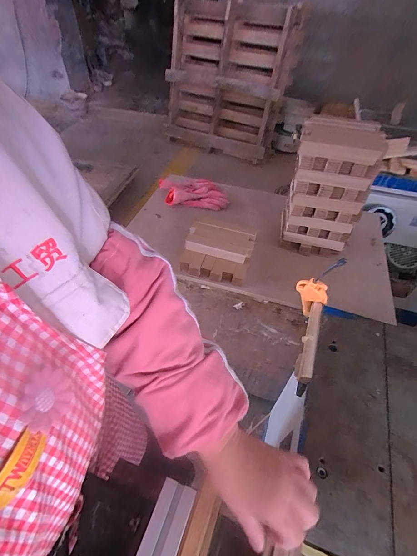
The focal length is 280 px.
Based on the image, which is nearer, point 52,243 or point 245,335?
point 52,243

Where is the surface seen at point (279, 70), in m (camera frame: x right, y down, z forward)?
(0.568, -1.658, 2.274)

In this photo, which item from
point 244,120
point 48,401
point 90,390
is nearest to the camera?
point 48,401

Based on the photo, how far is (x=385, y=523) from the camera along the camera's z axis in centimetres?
34.9

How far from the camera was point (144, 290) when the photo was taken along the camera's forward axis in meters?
0.29

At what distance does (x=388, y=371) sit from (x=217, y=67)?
267.9 cm

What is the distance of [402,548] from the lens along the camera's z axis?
0.33m

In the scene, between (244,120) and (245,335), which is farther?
(244,120)

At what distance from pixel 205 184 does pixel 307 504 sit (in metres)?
0.88

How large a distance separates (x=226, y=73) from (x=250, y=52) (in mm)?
246

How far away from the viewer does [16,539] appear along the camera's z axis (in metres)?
0.16

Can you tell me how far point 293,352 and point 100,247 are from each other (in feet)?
2.36

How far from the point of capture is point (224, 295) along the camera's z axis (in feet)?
2.47

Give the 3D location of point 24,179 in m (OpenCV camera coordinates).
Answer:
(-0.115, -0.061, 0.177)

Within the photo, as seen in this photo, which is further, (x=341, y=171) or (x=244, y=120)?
(x=244, y=120)

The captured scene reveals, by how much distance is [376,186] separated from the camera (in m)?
0.99

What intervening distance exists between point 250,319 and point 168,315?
518 mm

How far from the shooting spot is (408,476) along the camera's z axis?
381mm

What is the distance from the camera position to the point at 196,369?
315mm

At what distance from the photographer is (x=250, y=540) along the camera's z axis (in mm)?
305

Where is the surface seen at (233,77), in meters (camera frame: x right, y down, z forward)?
(0.212, -1.679, 2.387)

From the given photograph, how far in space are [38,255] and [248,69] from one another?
8.773 ft

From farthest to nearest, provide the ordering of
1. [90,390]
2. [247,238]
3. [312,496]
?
1. [247,238]
2. [312,496]
3. [90,390]
